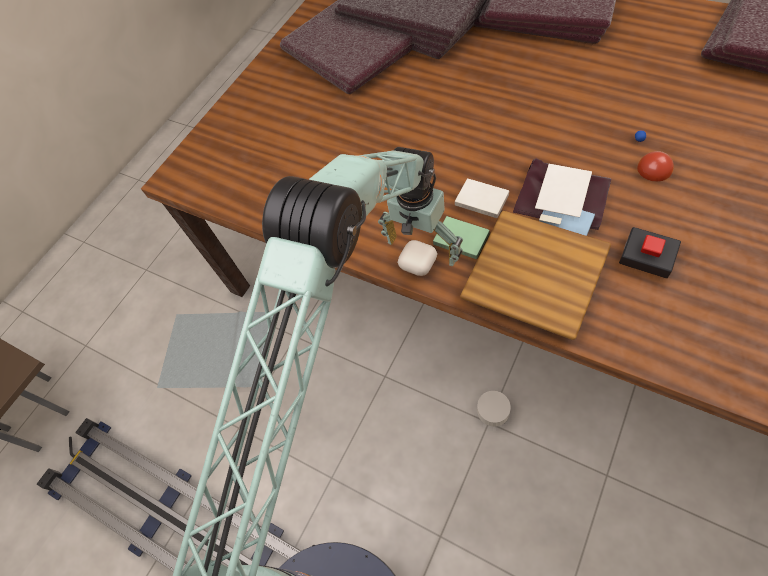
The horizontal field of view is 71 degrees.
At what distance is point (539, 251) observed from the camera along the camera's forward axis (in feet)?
4.950

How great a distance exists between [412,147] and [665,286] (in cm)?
89.7

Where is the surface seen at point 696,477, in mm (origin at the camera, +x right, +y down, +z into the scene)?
(1094, 663, 1883)

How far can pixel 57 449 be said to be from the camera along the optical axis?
7.418ft

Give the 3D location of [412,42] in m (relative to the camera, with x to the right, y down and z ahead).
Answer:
(0.108, -0.931, 2.041)

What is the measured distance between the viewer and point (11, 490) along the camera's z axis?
2.198 m

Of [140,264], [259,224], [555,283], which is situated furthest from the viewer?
[140,264]

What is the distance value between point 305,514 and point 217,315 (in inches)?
38.92

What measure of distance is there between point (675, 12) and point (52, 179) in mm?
2883

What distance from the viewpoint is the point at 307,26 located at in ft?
7.037

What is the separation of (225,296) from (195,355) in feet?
1.013

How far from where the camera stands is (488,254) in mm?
1527

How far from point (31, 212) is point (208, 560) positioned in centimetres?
253.7

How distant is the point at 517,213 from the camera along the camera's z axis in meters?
1.632

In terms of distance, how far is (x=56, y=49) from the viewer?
2515 millimetres

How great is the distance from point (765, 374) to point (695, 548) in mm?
817

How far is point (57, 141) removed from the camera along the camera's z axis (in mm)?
2671

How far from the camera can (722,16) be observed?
1902 mm

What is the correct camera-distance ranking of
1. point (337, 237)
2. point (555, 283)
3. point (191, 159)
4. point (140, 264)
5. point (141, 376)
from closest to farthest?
point (337, 237) → point (555, 283) → point (191, 159) → point (141, 376) → point (140, 264)

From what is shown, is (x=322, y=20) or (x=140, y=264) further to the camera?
(x=140, y=264)

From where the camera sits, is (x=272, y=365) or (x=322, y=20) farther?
(x=322, y=20)

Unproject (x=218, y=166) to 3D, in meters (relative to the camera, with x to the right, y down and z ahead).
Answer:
(-0.587, -0.431, 1.907)

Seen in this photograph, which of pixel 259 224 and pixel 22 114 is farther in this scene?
pixel 22 114
